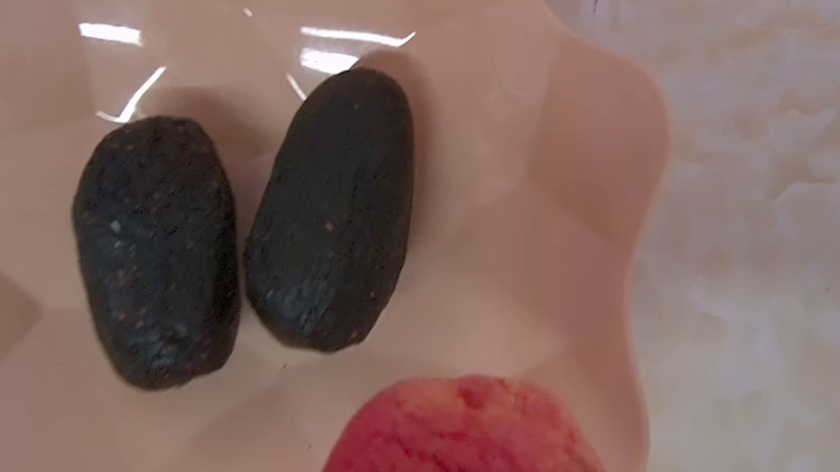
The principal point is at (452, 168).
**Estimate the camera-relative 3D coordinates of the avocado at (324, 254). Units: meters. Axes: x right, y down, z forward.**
(-0.039, 0.021, 0.186)

